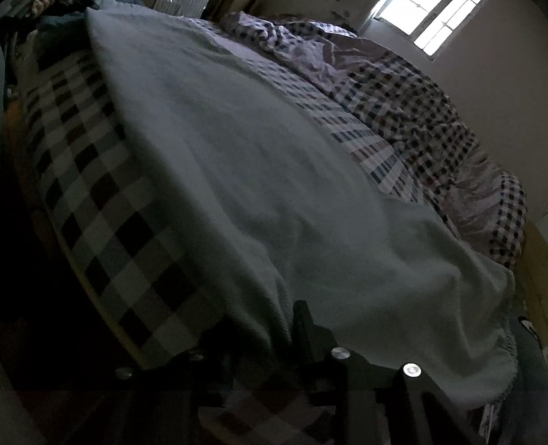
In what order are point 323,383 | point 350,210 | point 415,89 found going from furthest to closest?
point 415,89
point 350,210
point 323,383

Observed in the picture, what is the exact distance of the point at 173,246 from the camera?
151 millimetres

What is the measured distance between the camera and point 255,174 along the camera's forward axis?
0.186 metres

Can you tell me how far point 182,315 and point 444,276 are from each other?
0.781 ft

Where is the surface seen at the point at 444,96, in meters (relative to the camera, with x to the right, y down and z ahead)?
(0.758, -0.585, 0.765)

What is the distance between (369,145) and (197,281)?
0.504 meters

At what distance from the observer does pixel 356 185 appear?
26.6 cm

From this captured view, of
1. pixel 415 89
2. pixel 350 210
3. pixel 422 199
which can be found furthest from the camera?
pixel 415 89

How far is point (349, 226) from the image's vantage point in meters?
0.205

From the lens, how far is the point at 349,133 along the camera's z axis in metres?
0.483

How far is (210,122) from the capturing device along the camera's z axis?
0.195 metres

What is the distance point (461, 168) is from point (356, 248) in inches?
35.51

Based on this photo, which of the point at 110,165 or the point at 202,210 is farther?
the point at 110,165

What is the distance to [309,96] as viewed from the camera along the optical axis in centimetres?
53.8

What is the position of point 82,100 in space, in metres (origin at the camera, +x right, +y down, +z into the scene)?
(-0.216, -0.150, 0.185)

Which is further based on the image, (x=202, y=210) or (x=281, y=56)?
(x=281, y=56)

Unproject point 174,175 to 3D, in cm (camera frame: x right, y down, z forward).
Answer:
(-5.8, -2.9, 13.0)

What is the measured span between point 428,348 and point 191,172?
0.237 meters

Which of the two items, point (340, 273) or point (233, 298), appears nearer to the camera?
point (233, 298)

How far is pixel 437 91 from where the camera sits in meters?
0.753

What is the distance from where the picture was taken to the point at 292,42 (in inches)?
27.11

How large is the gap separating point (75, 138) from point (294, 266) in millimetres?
229

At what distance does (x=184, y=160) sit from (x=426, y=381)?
174 mm
